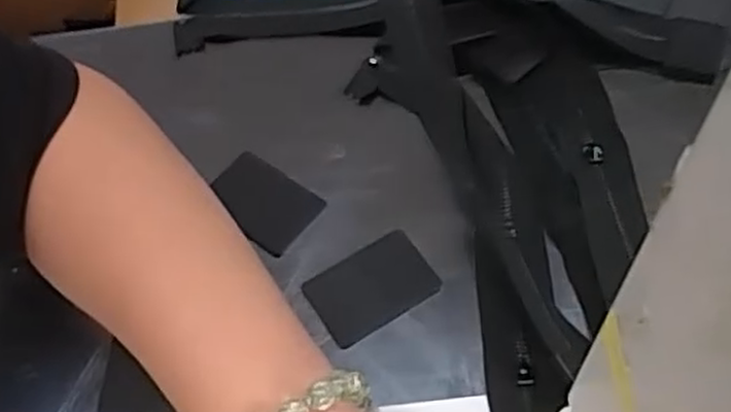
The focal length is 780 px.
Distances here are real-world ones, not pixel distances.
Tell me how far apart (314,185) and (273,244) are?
1.43 inches

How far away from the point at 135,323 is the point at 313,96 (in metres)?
0.163

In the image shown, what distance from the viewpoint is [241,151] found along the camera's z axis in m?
0.377

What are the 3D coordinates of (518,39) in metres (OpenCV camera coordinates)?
(0.076, -0.083, 0.391)

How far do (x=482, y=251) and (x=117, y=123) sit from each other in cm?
15.3

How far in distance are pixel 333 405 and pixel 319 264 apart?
0.311ft

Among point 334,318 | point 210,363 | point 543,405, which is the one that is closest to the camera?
point 210,363

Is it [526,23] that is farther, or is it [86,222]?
[526,23]

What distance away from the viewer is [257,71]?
1.344 feet

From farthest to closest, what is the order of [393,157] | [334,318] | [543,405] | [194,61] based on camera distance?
[194,61], [393,157], [334,318], [543,405]

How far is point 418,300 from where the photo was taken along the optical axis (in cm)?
33.5

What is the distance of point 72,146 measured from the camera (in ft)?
0.961

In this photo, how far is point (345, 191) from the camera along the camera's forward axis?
14.35 inches

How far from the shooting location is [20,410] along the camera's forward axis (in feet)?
1.056

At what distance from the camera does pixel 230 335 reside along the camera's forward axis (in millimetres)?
268

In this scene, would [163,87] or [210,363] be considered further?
[163,87]

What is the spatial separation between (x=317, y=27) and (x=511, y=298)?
192 millimetres

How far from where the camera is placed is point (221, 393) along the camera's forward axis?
0.840ft

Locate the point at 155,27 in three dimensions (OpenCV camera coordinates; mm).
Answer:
(-114, -97, 426)

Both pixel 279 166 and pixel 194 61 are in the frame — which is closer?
pixel 279 166

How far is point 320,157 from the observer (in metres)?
0.376

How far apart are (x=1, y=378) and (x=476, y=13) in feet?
0.913

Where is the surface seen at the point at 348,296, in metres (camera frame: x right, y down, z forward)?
(-0.007, 0.039, 0.336)
